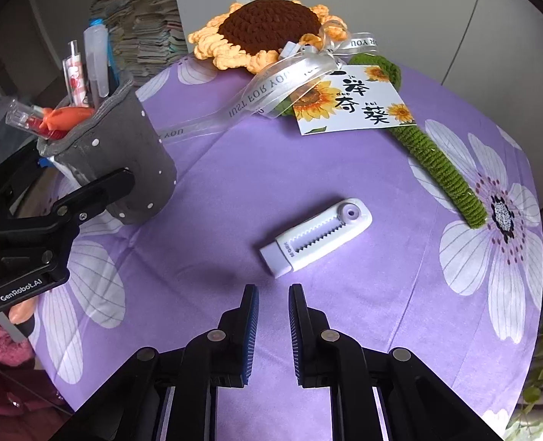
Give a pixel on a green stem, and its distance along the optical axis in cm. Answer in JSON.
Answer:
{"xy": [442, 172], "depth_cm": 16.2}

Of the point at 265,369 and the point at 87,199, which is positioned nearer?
the point at 87,199

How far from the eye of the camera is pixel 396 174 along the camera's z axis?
18.2cm

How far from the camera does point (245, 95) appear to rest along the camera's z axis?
0.18 meters

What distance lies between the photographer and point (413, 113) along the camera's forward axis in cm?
22.0

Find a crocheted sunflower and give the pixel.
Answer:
(270, 27)

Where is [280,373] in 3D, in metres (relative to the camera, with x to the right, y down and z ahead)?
(0.005, 0.092, 0.121)

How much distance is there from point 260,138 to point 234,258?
0.356 ft

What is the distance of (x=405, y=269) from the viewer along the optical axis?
14.7 centimetres

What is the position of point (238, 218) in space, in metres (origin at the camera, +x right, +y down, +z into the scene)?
(-0.024, -0.002, 0.166)

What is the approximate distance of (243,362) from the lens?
6.4 cm

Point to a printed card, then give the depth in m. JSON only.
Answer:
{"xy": [354, 103], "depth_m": 0.182}

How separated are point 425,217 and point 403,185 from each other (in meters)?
0.03

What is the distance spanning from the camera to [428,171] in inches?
7.22

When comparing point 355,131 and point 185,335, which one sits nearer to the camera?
point 185,335

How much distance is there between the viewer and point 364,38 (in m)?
0.20

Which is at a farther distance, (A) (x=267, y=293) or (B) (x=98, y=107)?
(A) (x=267, y=293)

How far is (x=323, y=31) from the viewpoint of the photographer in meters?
0.17

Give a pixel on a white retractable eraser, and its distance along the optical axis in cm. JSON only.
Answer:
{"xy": [316, 238], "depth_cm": 14.5}

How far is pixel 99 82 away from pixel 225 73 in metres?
0.21

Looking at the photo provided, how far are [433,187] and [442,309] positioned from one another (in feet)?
0.36
